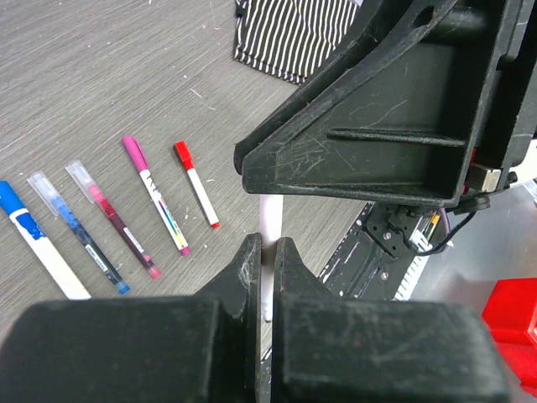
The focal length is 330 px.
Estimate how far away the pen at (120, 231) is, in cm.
32.5
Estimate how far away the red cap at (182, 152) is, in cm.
35.3
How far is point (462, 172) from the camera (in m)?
0.118
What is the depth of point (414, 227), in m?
0.488
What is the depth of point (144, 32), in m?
0.398
